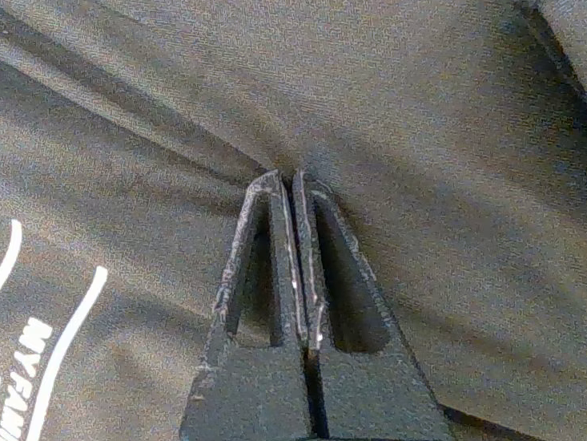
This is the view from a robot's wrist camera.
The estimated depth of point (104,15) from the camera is 0.119 m.
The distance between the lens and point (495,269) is 0.112 m.
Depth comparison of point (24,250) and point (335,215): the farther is point (24,250).
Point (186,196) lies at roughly 0.121 m from the camera.
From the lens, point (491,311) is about 0.112 m away.
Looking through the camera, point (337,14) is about 0.111 m away.
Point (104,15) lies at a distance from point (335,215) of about 0.074 m.
